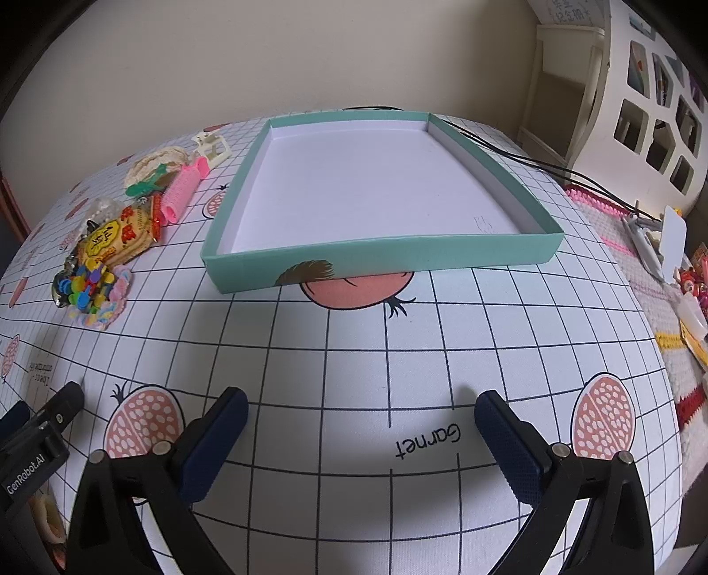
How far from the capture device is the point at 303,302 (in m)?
0.147

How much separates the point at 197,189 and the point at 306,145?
139 mm

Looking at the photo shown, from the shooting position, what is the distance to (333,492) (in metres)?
0.092

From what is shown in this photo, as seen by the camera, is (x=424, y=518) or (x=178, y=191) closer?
(x=424, y=518)

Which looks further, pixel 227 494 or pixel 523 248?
pixel 523 248

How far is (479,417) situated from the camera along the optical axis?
0.331 feet

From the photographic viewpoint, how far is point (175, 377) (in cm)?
11.8

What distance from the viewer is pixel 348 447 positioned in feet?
0.338

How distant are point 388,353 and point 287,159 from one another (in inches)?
9.68

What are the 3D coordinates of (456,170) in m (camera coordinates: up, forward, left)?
(0.148, 0.245, -0.102)

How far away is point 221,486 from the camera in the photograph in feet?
0.292

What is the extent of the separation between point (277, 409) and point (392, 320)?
72mm

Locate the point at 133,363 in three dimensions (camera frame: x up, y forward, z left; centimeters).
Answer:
(-3.2, 12.0, 13.6)

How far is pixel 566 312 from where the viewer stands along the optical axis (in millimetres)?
143

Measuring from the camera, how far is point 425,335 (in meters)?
0.135

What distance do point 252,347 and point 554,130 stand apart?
720 millimetres

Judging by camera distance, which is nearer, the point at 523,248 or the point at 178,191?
the point at 523,248

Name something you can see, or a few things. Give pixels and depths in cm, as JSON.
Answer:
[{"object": "teal box", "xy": [381, 257], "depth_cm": 14.4}]
